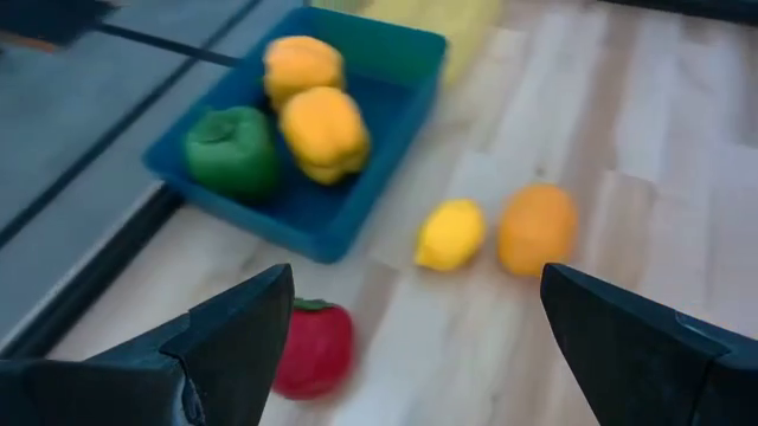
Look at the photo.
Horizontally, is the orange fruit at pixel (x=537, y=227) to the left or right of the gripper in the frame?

Right.

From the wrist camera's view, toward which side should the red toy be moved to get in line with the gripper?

Right.

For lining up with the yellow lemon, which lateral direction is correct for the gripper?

Right.

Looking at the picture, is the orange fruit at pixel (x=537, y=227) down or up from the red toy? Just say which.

Up.

